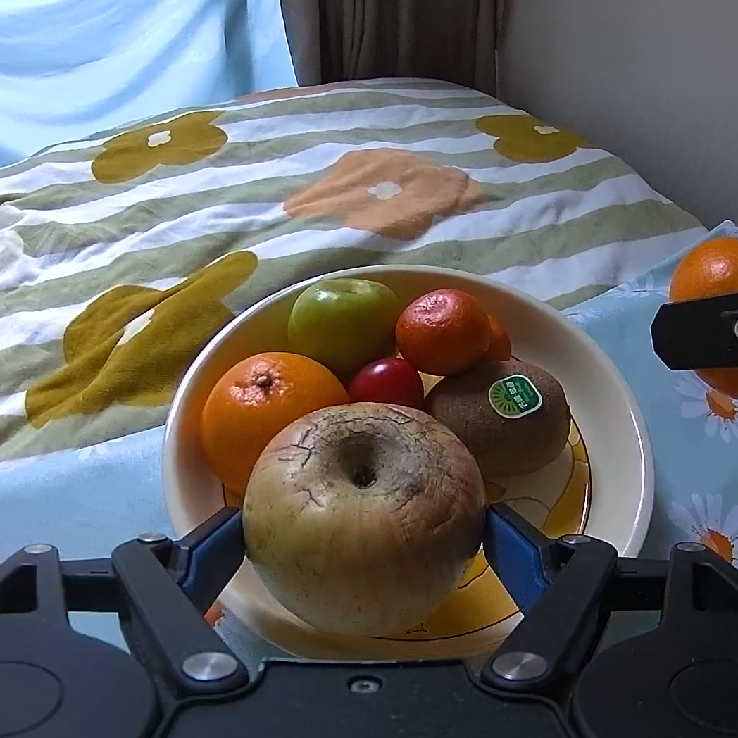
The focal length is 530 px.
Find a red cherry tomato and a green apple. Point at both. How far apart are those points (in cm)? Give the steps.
Red cherry tomato: at (386, 384), depth ≈ 21.0 cm
Green apple: at (342, 324), depth ≈ 22.0 cm
Offset across the image ≈ 3.1 cm
Depth offset = 22.0 − 21.0 = 1.0 cm
Distance = √(offset across the image² + depth offset²) = √(3.1² + 1.0²) = 3.3 cm
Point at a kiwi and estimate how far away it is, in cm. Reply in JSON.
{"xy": [504, 415], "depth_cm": 19.9}
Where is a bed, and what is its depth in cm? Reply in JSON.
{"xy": [163, 225], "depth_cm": 69.5}
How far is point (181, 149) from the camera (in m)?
0.831
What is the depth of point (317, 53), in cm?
117.1
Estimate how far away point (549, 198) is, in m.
0.713
